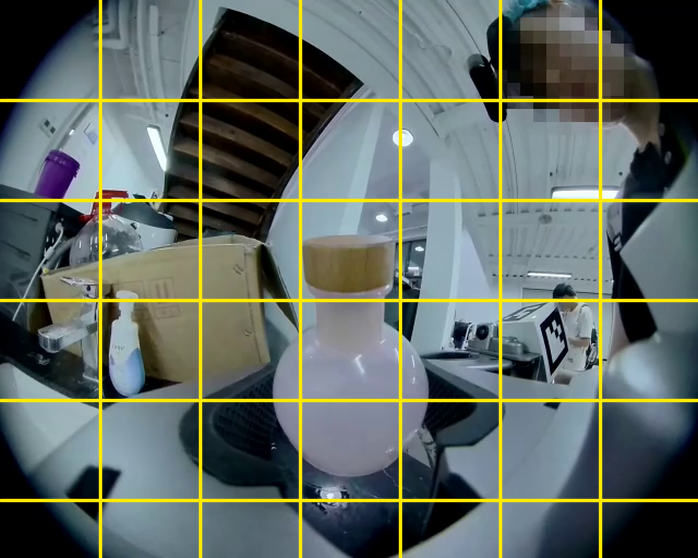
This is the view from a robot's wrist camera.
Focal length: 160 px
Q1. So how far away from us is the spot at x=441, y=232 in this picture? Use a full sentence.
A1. The scene depth at the spot at x=441, y=232 is 1.21 m.

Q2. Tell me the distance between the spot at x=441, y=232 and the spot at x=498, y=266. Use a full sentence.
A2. The estimated distance from the spot at x=498, y=266 to the spot at x=441, y=232 is 4.15 m.

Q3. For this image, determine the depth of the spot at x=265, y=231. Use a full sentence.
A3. The depth of the spot at x=265, y=231 is 2.18 m.

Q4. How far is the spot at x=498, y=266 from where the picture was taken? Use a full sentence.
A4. The spot at x=498, y=266 sits 3.59 m from the camera.

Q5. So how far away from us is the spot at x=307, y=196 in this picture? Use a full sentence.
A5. As far as I can tell, the spot at x=307, y=196 is 1.23 m from the camera.

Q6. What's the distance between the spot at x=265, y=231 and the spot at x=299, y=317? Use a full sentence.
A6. The segment joining the spot at x=265, y=231 and the spot at x=299, y=317 has a length of 1.89 m.

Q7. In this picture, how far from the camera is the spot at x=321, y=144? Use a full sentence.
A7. As far as I can tell, the spot at x=321, y=144 is 1.45 m from the camera.

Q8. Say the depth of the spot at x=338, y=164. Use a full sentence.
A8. Seen from the camera, the spot at x=338, y=164 lies at a depth of 0.94 m.

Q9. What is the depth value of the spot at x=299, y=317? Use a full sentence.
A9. The spot at x=299, y=317 sits 0.82 m from the camera.

